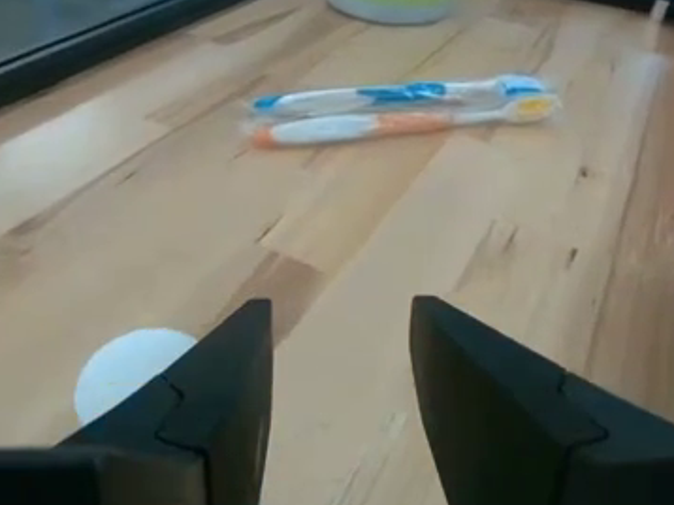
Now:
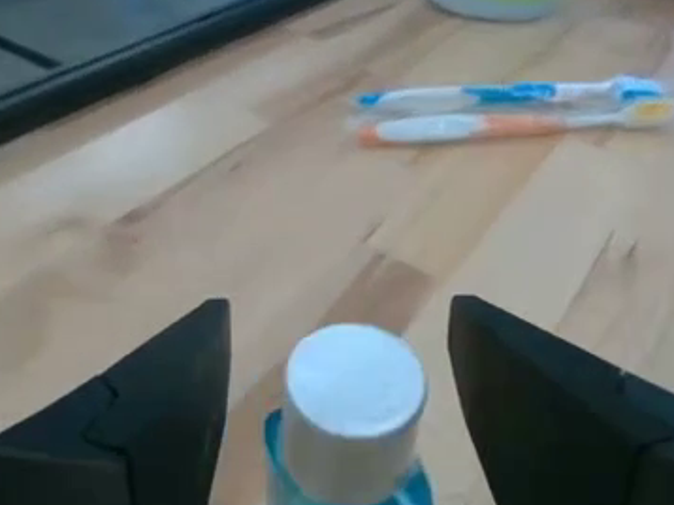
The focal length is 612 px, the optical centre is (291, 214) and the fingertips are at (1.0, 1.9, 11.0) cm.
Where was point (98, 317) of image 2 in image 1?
out of view
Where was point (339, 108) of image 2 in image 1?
[237, 112]
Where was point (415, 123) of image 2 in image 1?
[309, 124]
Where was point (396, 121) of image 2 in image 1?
[292, 123]
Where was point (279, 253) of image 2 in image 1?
[172, 257]
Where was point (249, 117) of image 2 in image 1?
[147, 124]
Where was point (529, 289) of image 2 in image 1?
[416, 280]
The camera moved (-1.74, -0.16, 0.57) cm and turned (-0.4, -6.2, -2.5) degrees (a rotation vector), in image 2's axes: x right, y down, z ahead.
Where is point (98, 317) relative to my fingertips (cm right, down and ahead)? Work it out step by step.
Match in image 1: out of view, so can't triangulate
Depth by eye ≈ 22.5 cm
Right of the camera = (x − centre x) × depth ÷ focal length = (98 − 291) × 22.5 ÷ 612 = -7.1 cm
Down from the camera = (y − centre y) × depth ÷ focal length = (317 − 214) × 22.5 ÷ 612 = 3.8 cm
Offset = (right, down, depth) − fingertips = (-7.1, 3.8, 22.5) − (1.0, 1.9, 11.0) = (-8.1, 1.9, 11.5) cm
Is that point where the fingertips would close? no
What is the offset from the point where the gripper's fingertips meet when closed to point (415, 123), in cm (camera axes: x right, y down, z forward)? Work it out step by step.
Match in image 1: (309, 124)
Lens distortion: small
With the camera's turn undone = (309, 124) rotated by (0.4, 6.2, 2.5) degrees = (380, 121)
Parallax in x = 380 − 415 = -35 px
Pixels from centre = 380 − 291 = 89 px
Depth = (focal length × move right − pixels from centre × move ahead) ÷ parallax = (612 × (-1.74) − 89 × 0.57) ÷ (-35) = (-1064.88 − 50.73) ÷ (-35) = -1115.61 ÷ (-35) = 31.9 cm
Right of the camera = (x − centre x) × depth ÷ focal length = (415 − 291) × 31.9 ÷ 612 = 6.5 cm
Down from the camera = (y − centre y) × depth ÷ focal length = (123 − 214) × 31.9 ÷ 612 = -4.7 cm
Offset = (right, down, depth) − fingertips = (6.5, -4.7, 31.9) − (1.0, 1.9, 11.0) = (5.5, -6.6, 20.9) cm
Is that point where the fingertips would close? no
